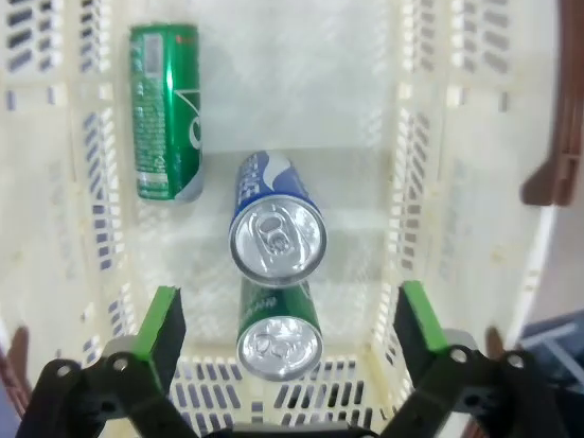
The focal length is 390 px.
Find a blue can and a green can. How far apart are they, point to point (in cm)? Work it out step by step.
Blue can: at (277, 219), depth ≈ 19.1 cm
Green can: at (165, 112), depth ≈ 25.3 cm
Difference across the image ≈ 10.0 cm
Depth difference = 25.3 − 19.1 = 6.2 cm
Distance = √(difference across the image² + depth difference²) = √(10.0² + 6.2²) = 11.8 cm
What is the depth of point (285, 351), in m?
0.217
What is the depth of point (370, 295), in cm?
35.0
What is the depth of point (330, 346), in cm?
36.4
